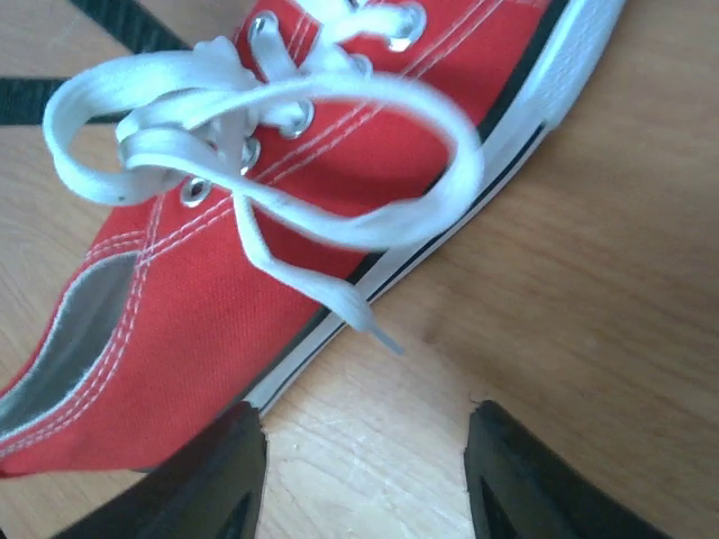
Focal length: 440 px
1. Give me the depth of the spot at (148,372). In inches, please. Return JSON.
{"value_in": 4.4}
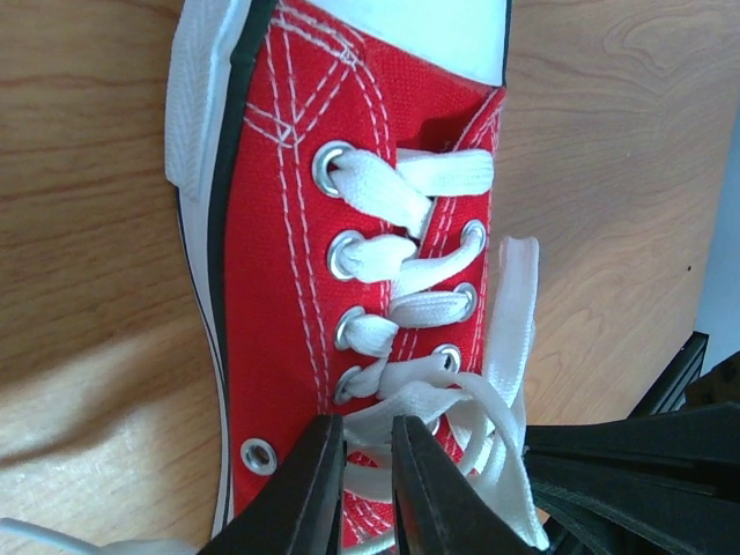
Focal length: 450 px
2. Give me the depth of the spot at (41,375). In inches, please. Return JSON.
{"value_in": 3.8}
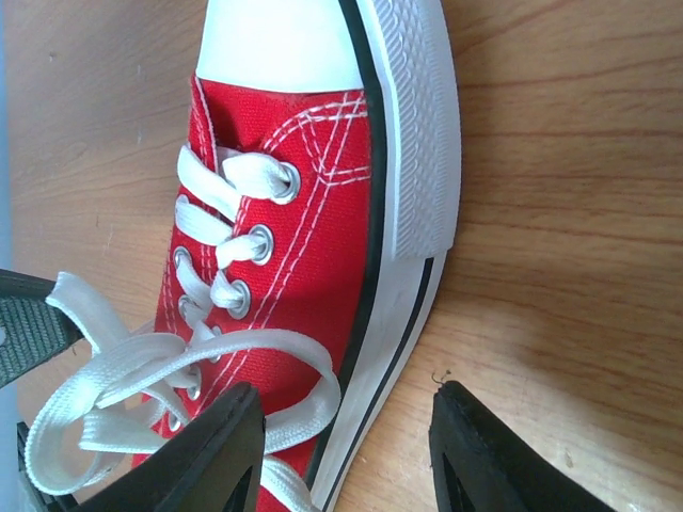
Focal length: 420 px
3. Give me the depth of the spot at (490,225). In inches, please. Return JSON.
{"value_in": 4.3}
